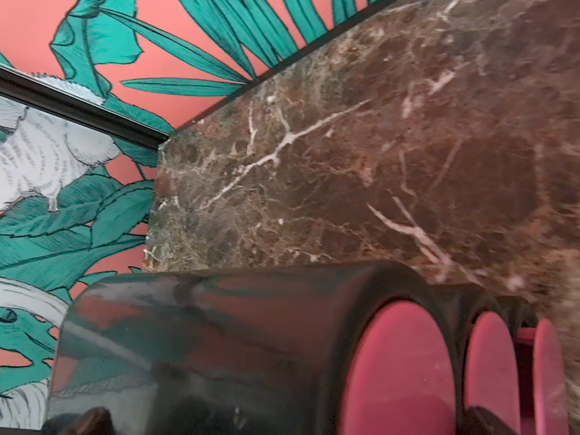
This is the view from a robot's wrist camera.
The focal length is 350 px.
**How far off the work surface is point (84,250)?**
8.5 cm

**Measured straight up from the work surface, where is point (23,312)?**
15.4 cm

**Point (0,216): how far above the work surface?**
20.4 cm

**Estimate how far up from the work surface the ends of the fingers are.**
16.1 cm

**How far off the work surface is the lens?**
23.4 cm

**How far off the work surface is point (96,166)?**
8.9 cm

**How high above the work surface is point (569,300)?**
0.0 cm

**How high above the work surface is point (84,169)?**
10.5 cm

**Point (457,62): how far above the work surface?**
0.0 cm

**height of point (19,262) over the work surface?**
17.1 cm

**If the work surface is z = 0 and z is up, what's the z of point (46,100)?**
17.9 cm

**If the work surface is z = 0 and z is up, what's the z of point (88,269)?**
7.4 cm

